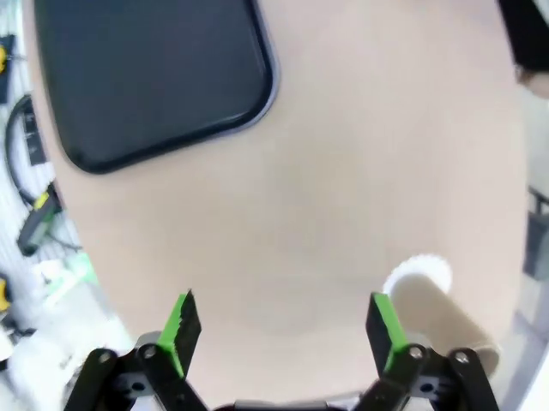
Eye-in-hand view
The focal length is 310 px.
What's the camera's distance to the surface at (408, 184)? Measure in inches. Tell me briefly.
It's about 12.7 inches away.
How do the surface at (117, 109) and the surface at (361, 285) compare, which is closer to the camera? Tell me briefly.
The surface at (117, 109).
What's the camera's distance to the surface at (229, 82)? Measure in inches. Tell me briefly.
About 11.3 inches.
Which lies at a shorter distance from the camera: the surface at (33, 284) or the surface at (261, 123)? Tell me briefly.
The surface at (261, 123) is closer.
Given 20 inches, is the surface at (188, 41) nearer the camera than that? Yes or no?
yes
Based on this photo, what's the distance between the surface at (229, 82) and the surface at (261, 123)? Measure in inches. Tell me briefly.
About 2.1 inches, straight-line.
